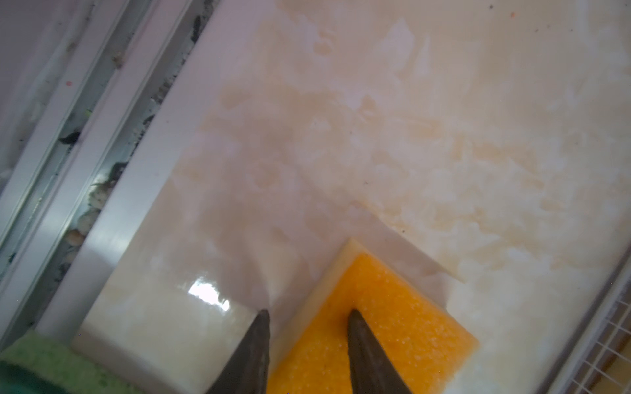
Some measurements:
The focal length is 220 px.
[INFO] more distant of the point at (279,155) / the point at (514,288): the point at (514,288)
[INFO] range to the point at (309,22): 8.4 cm
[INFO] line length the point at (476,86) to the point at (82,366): 19.9 cm
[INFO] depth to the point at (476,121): 10.1 cm
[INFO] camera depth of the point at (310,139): 9.2 cm
